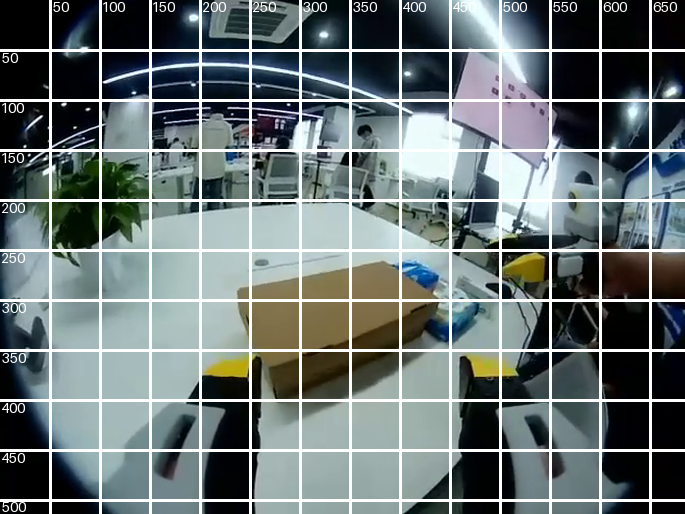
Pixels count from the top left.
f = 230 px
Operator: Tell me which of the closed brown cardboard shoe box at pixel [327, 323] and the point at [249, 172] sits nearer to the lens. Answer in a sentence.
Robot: When the closed brown cardboard shoe box at pixel [327, 323] and the point at [249, 172] are compared by distance to the camera, the closer is the closed brown cardboard shoe box at pixel [327, 323].
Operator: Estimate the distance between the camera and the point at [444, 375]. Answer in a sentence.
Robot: From where the picture was taken, the point at [444, 375] is about 318 mm away.
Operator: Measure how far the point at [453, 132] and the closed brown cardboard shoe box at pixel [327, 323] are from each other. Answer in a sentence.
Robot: The segment joining the point at [453, 132] and the closed brown cardboard shoe box at pixel [327, 323] has a length of 5218 mm.
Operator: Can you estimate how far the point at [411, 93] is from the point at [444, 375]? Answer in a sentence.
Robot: The vector from the point at [444, 375] to the point at [411, 93] has a length of 5482 mm.
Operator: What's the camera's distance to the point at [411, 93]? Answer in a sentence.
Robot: The point at [411, 93] appears at a camera distance of 3966 mm.
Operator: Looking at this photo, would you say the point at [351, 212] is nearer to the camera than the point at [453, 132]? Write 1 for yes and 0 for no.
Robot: 1
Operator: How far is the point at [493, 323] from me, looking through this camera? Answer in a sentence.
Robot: From the lens, the point at [493, 323] is about 452 mm away.
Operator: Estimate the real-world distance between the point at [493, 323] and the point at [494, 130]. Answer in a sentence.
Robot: From the point at [493, 323] to the point at [494, 130] it is 757 mm.
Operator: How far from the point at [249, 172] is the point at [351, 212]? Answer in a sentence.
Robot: A string stretched from the point at [351, 212] to the point at [249, 172] would measure 2245 mm.
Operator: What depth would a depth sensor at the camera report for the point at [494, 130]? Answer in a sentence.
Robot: The range from the camera to the point at [494, 130] is 665 mm.
